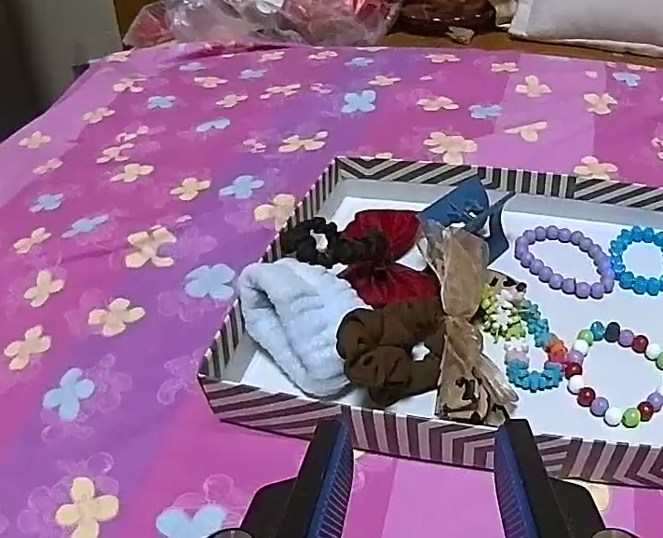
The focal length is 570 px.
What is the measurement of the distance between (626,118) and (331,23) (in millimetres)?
539

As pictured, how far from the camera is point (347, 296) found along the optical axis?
0.311 meters

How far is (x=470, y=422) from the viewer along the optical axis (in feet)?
0.849

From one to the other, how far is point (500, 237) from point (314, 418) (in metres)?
0.192

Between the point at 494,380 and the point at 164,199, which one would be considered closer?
the point at 494,380

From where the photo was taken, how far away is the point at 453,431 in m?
0.238

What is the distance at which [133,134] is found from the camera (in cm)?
63.5

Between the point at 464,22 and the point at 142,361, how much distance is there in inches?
31.86

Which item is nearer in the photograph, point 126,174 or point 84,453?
point 84,453

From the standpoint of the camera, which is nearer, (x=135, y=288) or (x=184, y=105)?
(x=135, y=288)

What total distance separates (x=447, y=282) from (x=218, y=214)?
222mm

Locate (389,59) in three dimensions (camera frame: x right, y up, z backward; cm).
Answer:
(7.2, 28.6, -74.1)

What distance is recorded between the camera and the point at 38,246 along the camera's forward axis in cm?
47.6

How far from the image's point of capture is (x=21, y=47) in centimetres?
152.4

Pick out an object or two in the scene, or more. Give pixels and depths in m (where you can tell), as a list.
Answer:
- purple bracelet (563,261)
- blue bracelet (644,261)
- striped-rim tray (596,468): 0.227 m
- multicolour bead bracelet (623,375)

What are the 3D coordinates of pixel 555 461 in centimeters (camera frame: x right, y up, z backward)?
(9.8, -8.6, -23.1)

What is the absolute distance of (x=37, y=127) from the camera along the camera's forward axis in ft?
2.233

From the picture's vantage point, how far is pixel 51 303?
40.7cm
